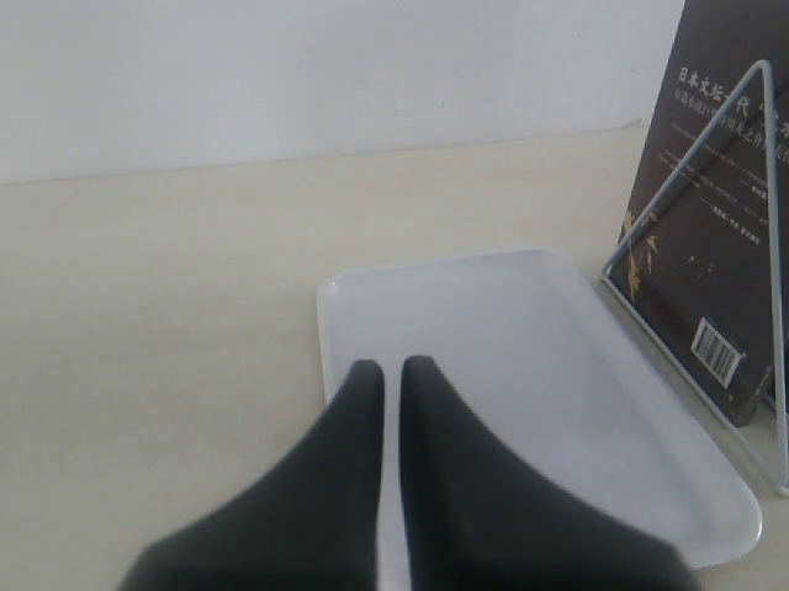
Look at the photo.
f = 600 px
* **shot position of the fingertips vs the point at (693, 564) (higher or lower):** higher
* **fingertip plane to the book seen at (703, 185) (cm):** 24.7
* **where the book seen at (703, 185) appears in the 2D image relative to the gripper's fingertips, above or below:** above
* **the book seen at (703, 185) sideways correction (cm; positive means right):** 17.8
